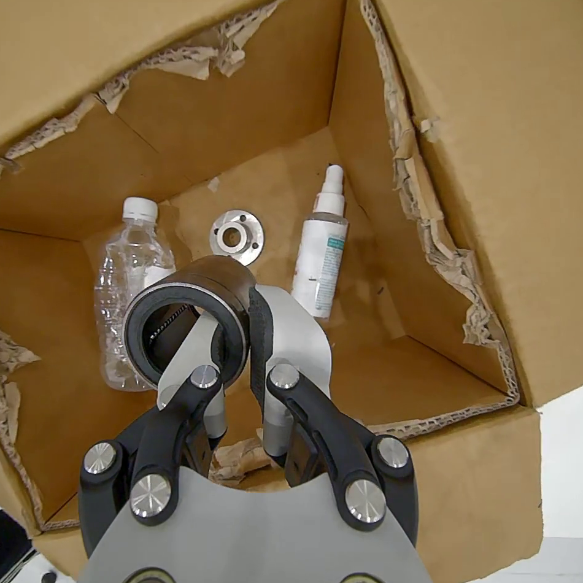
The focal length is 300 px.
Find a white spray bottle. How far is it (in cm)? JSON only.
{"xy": [323, 253], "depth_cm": 25.4}
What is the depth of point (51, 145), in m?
0.182
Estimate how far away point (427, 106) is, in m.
0.131
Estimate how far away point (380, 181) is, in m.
0.202
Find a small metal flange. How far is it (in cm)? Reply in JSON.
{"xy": [235, 233], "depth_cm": 30.4}
